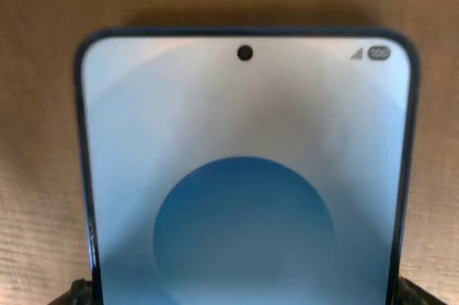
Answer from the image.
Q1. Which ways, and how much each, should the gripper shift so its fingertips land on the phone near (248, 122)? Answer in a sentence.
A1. Head 0.1 centimeters to the right, 5.0 centimeters up and 0.2 centimeters back.

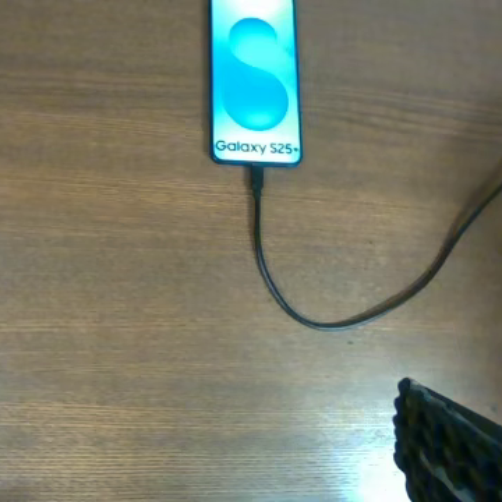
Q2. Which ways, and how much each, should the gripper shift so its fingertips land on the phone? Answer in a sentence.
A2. Head 5.8 centimeters to the right, 4.1 centimeters up and 33.2 centimeters forward.

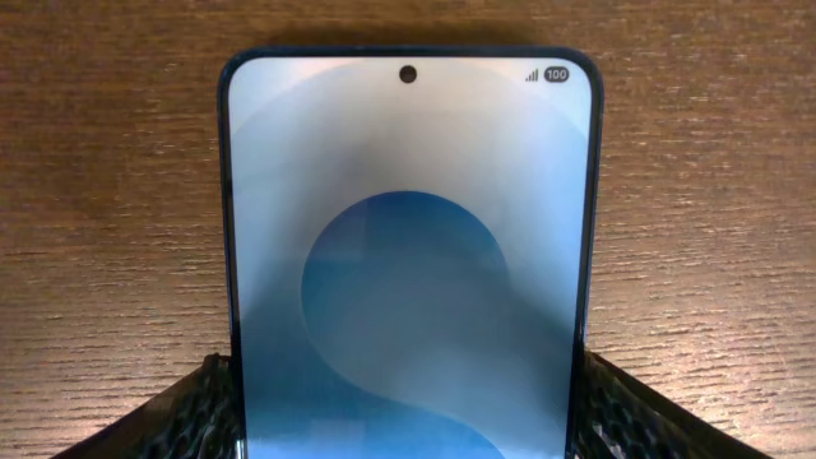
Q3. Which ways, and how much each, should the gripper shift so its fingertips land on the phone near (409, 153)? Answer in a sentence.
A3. Head 0.1 centimeters to the right, 5.2 centimeters up and 0.2 centimeters forward.

